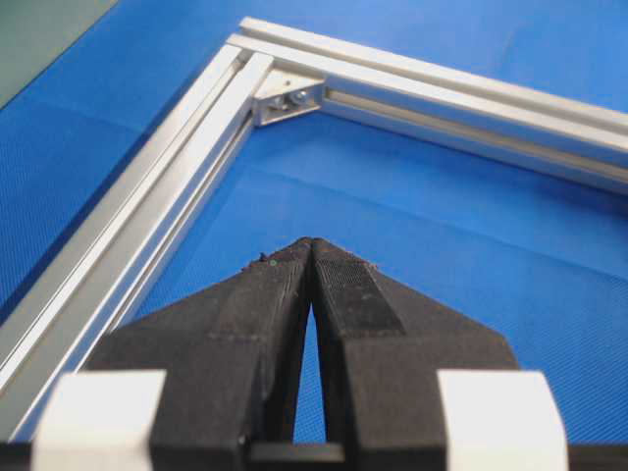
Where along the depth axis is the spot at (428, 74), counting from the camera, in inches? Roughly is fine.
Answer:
About 13 in.
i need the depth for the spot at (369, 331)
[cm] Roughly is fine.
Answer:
About 8 cm.
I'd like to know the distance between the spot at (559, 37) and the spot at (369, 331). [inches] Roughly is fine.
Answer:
About 15 in.
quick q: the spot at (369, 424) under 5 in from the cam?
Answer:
Yes.
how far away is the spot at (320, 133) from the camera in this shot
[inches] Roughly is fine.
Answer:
About 13 in.
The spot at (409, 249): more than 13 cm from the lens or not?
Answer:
Yes.
